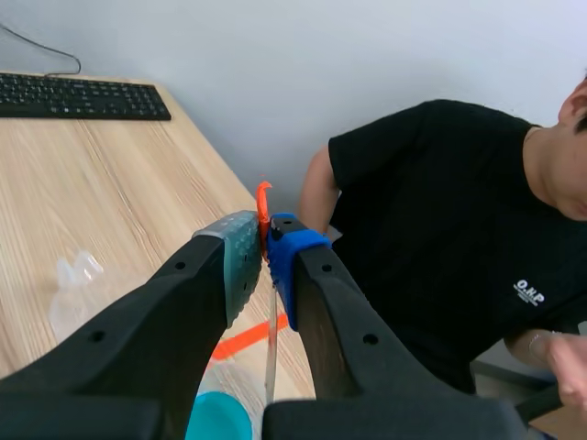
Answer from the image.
**Question:** distance from camera to the point at [441, 146]? A rough figure will do.
**Answer:** 633 millimeters.

**Question:** Estimate depth: the point at [525, 47]. A rough figure will do.
**Answer:** 762 millimeters.

**Question:** Camera distance of the point at [273, 138]? A rough figure will do.
**Answer:** 916 millimeters.

**Question:** Depth to the point at [293, 237], please. A rough figure will do.
**Answer:** 106 millimeters.

**Question:** What's the range from the camera to the point at [260, 286]? A rough figure will do.
**Answer:** 536 millimeters.

